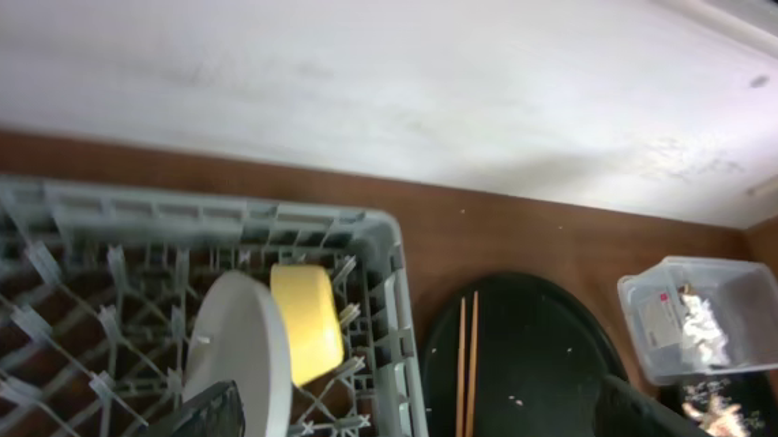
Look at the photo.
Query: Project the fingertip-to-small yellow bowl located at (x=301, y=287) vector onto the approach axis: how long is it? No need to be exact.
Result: 27 cm.
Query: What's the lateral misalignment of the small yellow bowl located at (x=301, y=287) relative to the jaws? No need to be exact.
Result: 11 cm left.
